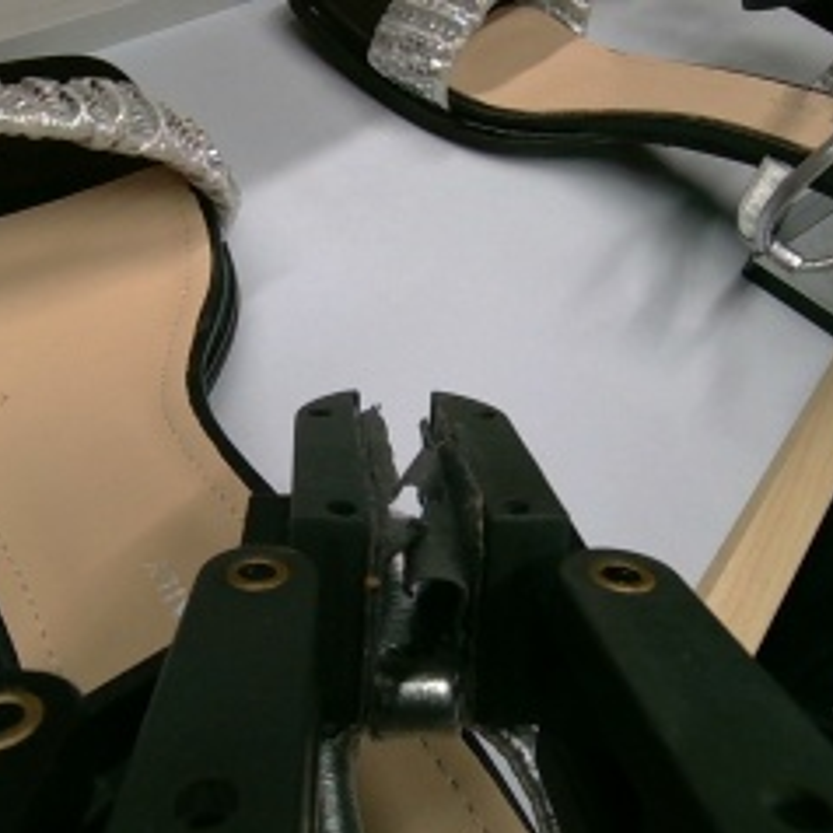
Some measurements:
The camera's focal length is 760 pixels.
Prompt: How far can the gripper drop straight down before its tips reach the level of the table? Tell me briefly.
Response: The drop is 2.3 inches.

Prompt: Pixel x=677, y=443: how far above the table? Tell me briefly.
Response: Its height is 0.0 inches.

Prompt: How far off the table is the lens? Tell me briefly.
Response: It's 6.0 inches up.

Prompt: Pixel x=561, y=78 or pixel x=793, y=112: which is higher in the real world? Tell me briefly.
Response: Pixel x=793, y=112 is higher.

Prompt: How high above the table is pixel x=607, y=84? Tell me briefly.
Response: Its height is 0.8 inches.

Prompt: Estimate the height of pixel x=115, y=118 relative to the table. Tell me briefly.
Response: Its height is 1.8 inches.

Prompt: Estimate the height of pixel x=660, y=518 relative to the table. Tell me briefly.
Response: It's 0.0 inches up.

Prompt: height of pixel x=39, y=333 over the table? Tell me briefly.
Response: It's 0.7 inches up.

